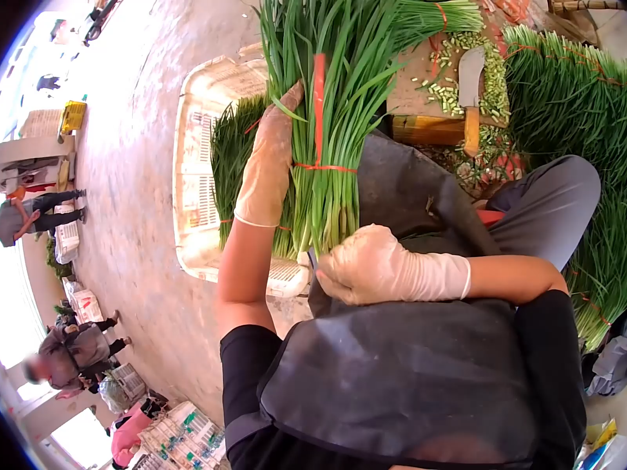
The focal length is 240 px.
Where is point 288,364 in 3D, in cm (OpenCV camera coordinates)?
(-2.7, 12.9, 21.4)

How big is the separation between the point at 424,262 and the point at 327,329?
12.9 centimetres

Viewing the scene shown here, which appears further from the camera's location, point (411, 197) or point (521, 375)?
point (411, 197)

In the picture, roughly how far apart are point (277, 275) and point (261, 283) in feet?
0.973

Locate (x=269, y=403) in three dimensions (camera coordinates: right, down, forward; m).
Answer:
(-0.043, 0.151, 0.176)

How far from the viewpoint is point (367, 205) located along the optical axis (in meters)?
0.424

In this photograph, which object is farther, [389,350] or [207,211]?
[207,211]

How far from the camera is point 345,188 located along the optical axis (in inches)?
11.79

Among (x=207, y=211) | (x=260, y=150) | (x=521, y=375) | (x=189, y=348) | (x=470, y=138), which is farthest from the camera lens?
(x=189, y=348)

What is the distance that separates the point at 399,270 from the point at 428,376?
11.3cm

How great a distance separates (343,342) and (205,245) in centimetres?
69.3

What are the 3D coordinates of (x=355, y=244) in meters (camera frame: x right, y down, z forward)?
(0.042, 0.010, 0.243)

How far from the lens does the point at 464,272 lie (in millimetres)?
230

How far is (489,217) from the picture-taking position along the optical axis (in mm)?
425

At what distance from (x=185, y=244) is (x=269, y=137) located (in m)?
0.591

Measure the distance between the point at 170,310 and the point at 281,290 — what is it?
51.97 inches

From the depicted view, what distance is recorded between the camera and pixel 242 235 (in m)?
0.323

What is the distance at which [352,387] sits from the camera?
184 millimetres

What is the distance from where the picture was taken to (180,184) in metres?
0.669

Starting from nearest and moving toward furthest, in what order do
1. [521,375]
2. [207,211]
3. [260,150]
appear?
1. [521,375]
2. [260,150]
3. [207,211]

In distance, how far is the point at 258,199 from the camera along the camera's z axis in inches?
11.34

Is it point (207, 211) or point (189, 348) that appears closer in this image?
point (207, 211)

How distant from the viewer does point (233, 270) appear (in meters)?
0.328
